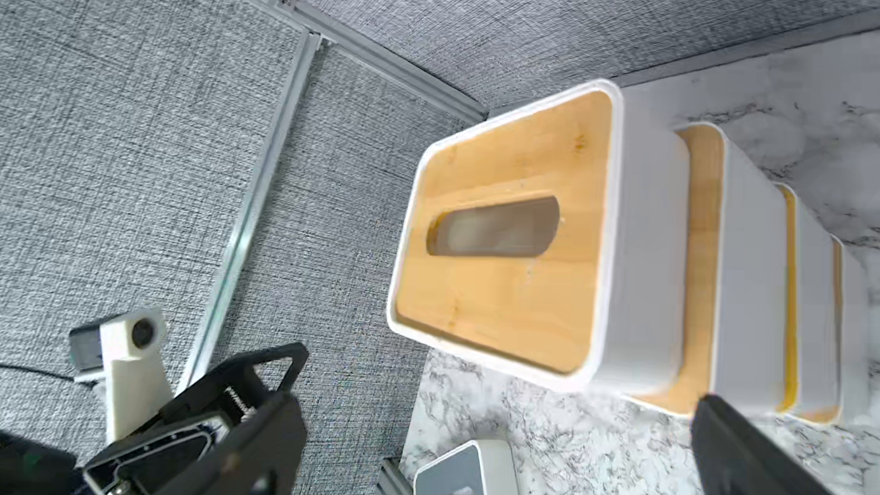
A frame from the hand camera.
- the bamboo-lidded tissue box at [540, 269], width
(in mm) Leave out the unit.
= 125
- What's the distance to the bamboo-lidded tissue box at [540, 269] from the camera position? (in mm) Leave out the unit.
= 178
